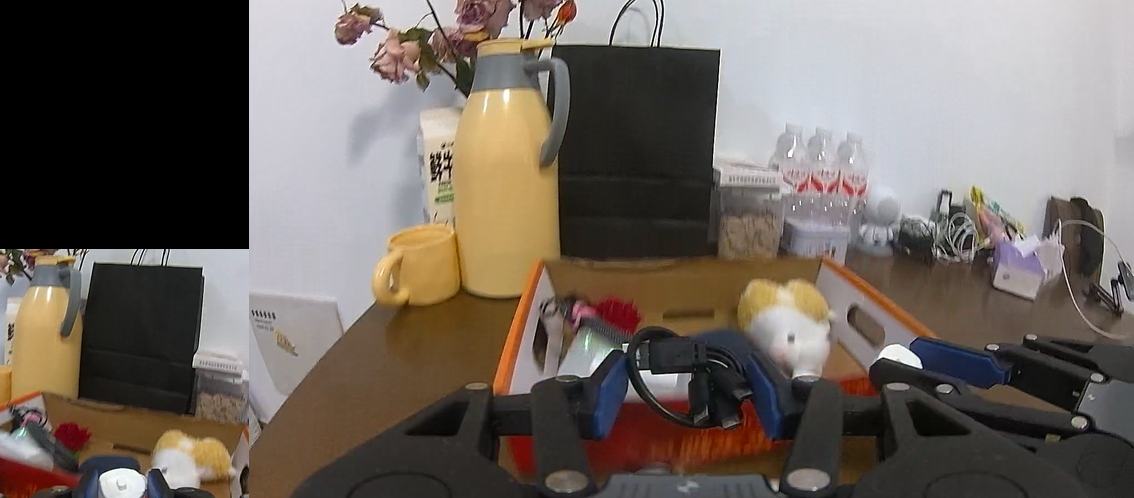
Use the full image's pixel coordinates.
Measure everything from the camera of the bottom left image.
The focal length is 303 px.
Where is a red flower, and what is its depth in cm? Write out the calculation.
Location: (72, 434)
Edges: (56, 427), (87, 443)
Apparent size = √((87 − 56)² + (443 − 427)²) = 35 px
True size ≈ 5.1 cm
Depth = focal length × true size ÷ apparent size = 303 × 5.1 ÷ 35 = 44.2 cm
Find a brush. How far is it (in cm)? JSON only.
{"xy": [57, 447], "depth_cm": 34.4}
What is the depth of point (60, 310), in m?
0.529
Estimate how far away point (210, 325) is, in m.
0.674
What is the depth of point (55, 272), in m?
0.523
